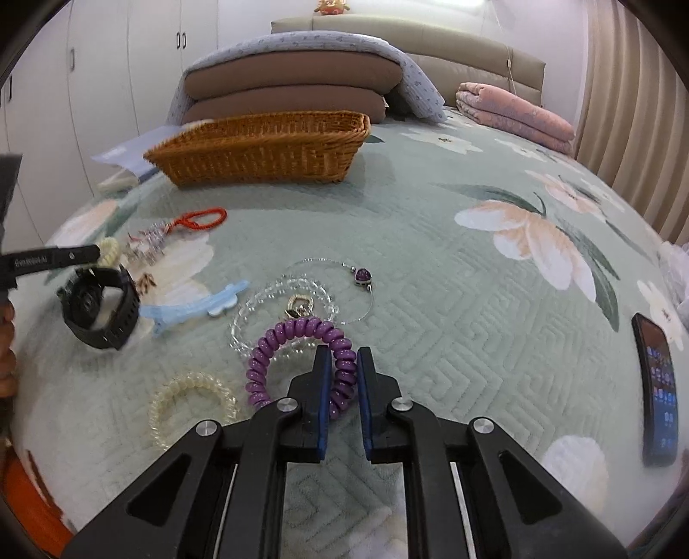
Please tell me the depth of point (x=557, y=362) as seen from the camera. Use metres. 0.126 metres.
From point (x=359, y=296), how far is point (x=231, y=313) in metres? 0.080 metres.
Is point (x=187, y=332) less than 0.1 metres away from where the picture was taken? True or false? False.
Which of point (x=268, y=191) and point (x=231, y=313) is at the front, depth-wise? Point (x=231, y=313).
